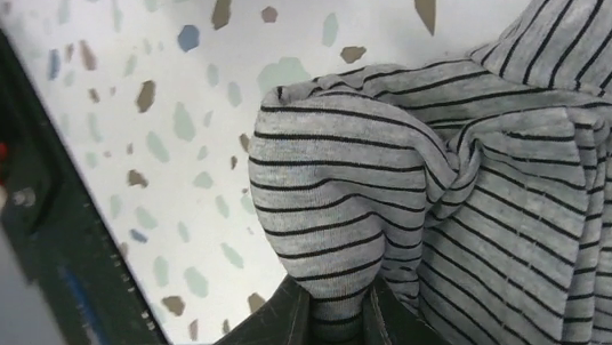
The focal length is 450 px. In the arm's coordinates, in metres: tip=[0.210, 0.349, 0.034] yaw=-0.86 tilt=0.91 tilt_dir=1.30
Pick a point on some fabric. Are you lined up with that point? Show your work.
Fabric: pixel (505, 179)
Going straight down, the gripper lands at: (375, 258)
Gap right in the picture ≈ 0.051 m
Gap up in the picture ≈ 0.032 m
Picture right, in the arm's axes = (cos(yaw), sin(yaw)) = (cos(-0.86), sin(-0.86)) = (0.652, -0.758)
Picture up, in the arm's axes = (-sin(yaw), cos(yaw)) = (0.758, 0.652)
Move = gap right × picture right + gap up × picture up = 0.051 × (0.652, -0.758) + 0.032 × (0.758, 0.652) = (0.058, -0.018) m
Goal = tip + move = (0.210, 0.349) + (0.058, -0.018) = (0.268, 0.331) m
Distance to move = √(0.058² + (-0.018)²) = 0.061 m
Lined up (within 0.02 m)? 0.061 ≥ 0.02, so no
